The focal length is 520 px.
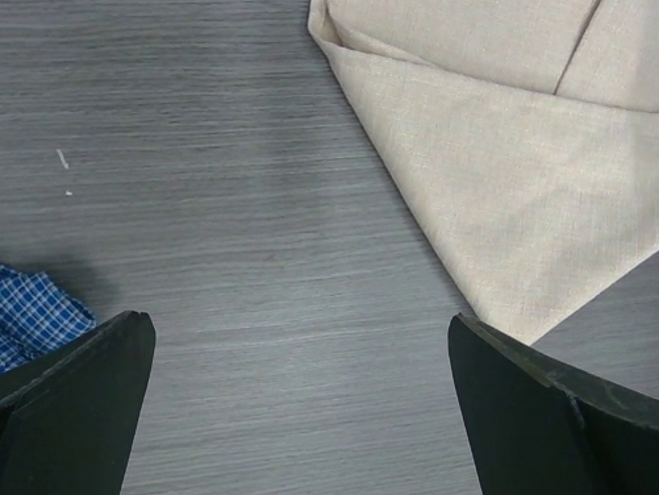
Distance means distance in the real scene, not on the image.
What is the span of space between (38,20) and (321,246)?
185 millimetres

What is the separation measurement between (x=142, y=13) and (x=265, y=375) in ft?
0.686

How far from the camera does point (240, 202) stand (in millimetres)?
287

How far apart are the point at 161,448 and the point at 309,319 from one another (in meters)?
0.119

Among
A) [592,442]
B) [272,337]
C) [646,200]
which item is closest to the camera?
[592,442]

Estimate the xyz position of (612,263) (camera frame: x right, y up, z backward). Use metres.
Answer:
(0.168, -0.010, -0.310)

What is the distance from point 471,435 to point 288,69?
0.214 meters

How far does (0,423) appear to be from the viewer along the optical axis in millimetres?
73

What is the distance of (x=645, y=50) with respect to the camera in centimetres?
31.0

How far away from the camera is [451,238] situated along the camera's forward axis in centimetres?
30.8

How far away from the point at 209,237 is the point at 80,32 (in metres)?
0.122

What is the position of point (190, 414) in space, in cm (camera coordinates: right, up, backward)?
(-8.4, -10.0, -30.4)

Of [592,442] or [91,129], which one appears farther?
[91,129]

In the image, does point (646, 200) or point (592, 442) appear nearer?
point (592, 442)

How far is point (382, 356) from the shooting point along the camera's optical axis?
1.053ft

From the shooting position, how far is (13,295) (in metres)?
0.248

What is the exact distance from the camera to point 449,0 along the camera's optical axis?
28.5cm

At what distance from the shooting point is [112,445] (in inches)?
4.53

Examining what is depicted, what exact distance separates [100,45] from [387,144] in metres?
0.158

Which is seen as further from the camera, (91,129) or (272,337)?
(272,337)

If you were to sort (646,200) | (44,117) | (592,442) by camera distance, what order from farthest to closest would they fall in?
(646,200) > (44,117) > (592,442)

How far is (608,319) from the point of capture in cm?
34.9

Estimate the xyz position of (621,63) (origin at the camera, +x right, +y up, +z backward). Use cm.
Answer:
(17.1, 10.8, -30.9)
